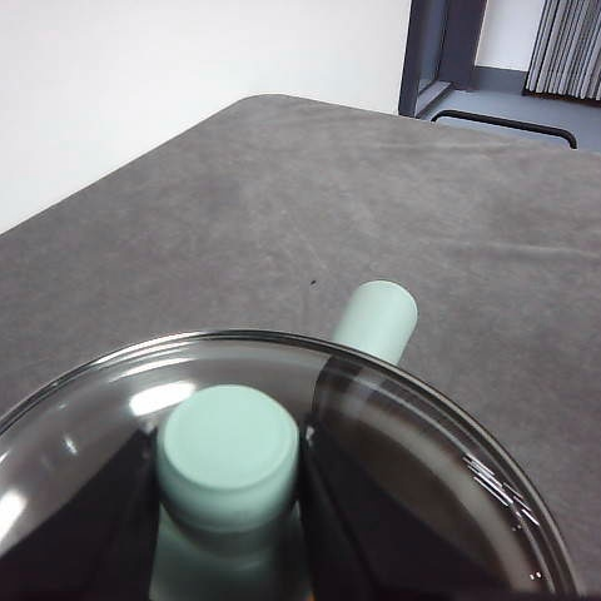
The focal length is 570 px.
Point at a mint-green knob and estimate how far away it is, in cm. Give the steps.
Pixel: (228, 438)
Edge pixels: (227, 386), (227, 532)
Span in pixels = 532 − 386 = 146 px
Real span ≈ 3.0 cm
Distance from the camera = focal length × real span / span in pixels = 570 × 3.0 / 146 = 11.7 cm
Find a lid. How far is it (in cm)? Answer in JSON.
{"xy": [423, 450], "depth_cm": 17.9}
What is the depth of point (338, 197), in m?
0.577
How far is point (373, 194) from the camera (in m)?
0.577
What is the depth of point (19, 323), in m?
0.437
